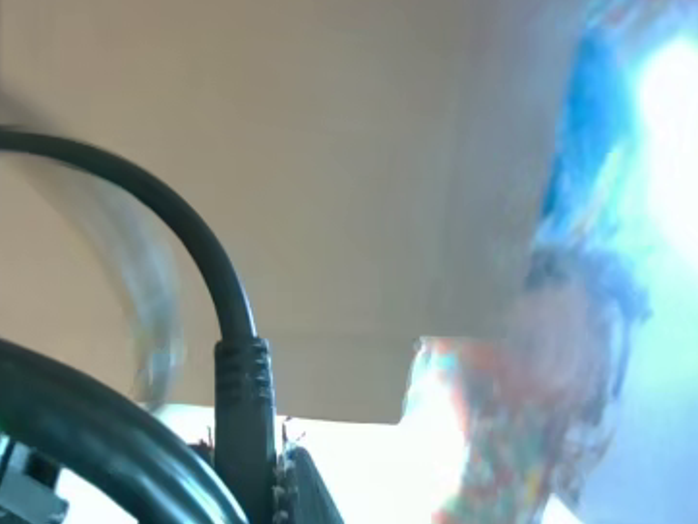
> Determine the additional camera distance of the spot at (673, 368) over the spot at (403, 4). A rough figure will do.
1.8 m
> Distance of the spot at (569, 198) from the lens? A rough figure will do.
2.5 m
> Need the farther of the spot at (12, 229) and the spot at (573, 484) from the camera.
The spot at (573, 484)
